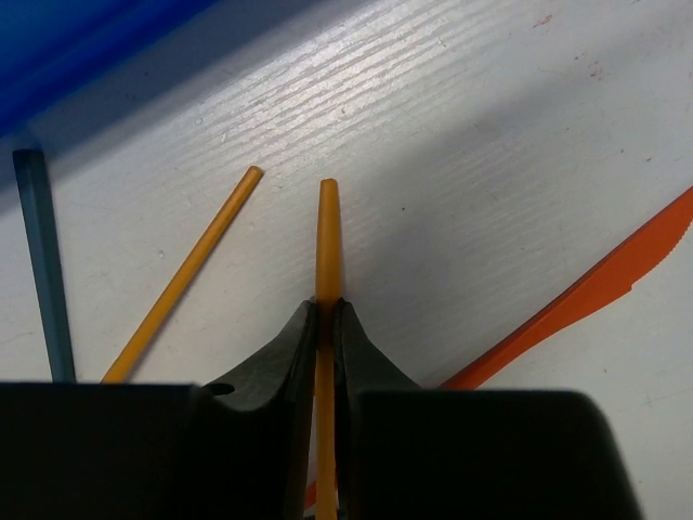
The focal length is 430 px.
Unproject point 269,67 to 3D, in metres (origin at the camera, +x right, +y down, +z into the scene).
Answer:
(-0.024, -0.061, 0.129)

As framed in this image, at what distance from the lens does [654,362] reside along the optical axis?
14.5cm

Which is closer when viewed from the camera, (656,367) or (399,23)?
(399,23)

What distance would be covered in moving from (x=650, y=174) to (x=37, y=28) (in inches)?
6.75

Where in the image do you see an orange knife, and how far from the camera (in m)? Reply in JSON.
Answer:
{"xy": [585, 298], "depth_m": 0.141}

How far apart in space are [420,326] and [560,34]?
0.325ft

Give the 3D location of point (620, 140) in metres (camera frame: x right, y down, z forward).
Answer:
(0.083, -0.038, 0.127)

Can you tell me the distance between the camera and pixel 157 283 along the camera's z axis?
0.152 metres

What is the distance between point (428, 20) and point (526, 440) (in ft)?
0.410

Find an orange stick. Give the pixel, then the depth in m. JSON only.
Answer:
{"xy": [327, 232], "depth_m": 0.141}

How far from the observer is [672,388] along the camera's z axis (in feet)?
0.483

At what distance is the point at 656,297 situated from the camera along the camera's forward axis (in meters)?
0.139

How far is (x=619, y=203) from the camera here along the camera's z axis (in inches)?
5.20

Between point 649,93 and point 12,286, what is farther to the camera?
point 12,286

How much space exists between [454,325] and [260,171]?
0.083m

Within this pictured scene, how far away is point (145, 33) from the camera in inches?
4.81

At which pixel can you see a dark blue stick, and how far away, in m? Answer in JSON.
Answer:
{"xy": [43, 261], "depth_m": 0.151}

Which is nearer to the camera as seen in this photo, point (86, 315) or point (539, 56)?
point (539, 56)

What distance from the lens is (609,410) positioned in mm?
151

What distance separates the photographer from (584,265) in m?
0.138
